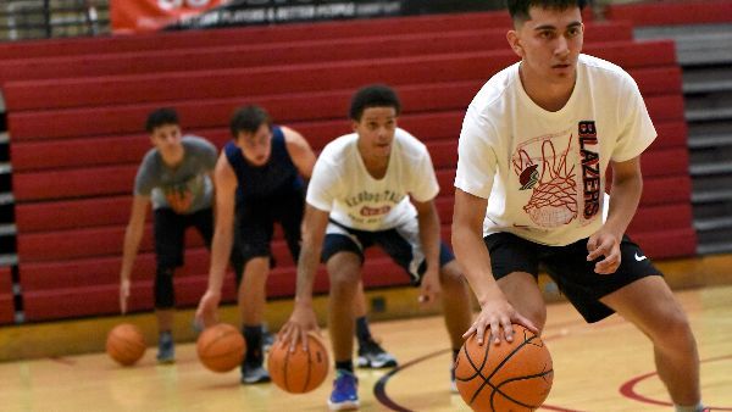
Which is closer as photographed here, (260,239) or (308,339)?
(308,339)

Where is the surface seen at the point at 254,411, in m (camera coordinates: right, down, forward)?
(-0.55, 1.02, 5.75)

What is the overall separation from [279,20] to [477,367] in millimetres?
7391

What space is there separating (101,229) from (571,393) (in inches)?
187

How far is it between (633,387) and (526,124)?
2.35 m

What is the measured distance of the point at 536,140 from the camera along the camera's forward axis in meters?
3.73

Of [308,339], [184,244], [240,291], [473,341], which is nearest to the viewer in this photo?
[473,341]

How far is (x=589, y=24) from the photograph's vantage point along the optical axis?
35.0 feet

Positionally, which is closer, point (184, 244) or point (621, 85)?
point (621, 85)

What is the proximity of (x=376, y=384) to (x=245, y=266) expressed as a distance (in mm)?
1057

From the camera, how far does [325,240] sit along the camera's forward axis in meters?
6.04

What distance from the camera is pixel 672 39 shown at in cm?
1055

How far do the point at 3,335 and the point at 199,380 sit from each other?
240 cm

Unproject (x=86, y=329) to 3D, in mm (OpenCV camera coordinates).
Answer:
(-2141, 947, 8852)

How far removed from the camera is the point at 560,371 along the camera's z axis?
6.25m

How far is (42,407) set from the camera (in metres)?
6.32

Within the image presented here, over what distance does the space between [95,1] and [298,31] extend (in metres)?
1.82

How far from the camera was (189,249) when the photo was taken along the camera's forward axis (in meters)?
9.26

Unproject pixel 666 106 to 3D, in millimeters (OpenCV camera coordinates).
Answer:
(2647, -875, 10188)

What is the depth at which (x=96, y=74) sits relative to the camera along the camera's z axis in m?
9.70

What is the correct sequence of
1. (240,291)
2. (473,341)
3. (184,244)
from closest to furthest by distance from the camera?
(473,341) → (240,291) → (184,244)

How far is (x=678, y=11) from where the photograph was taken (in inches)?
430
